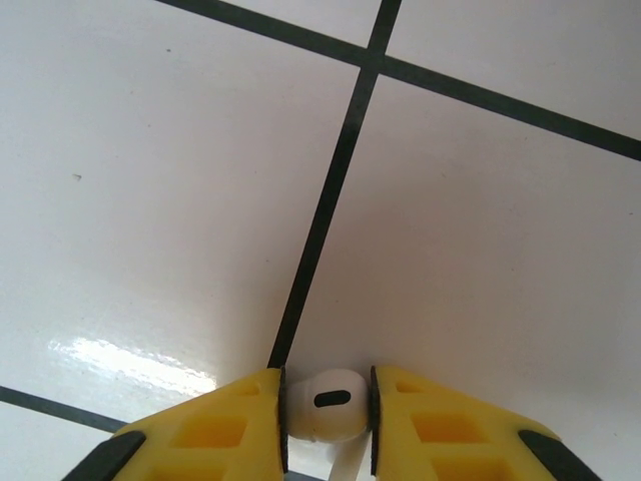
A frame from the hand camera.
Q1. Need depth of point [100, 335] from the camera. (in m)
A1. 0.094m.

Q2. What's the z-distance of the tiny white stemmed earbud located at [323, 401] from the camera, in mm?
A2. 85mm.

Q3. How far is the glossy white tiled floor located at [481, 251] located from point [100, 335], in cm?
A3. 9.1cm.

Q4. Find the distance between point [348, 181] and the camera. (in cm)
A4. 8.7cm.

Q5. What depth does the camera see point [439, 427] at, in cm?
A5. 7.0cm.

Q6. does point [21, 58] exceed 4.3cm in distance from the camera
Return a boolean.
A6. True

